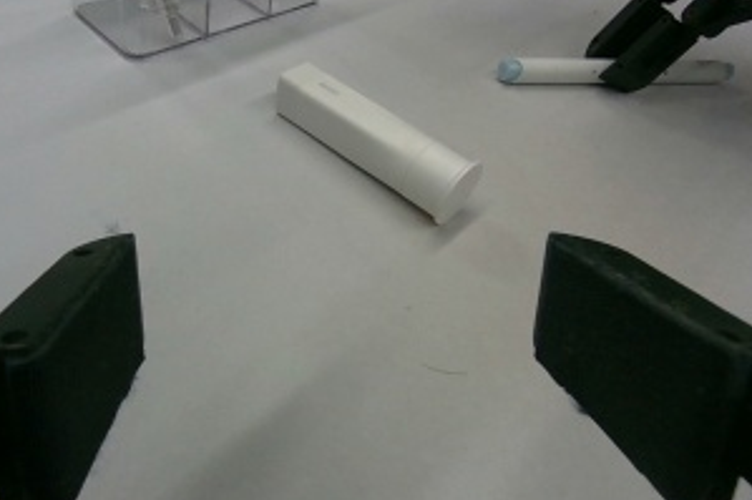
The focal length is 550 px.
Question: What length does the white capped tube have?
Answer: 90 millimetres

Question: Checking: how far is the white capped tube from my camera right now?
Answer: 209 millimetres

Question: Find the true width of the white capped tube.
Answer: 24 millimetres

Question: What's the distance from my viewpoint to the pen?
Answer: 286 millimetres

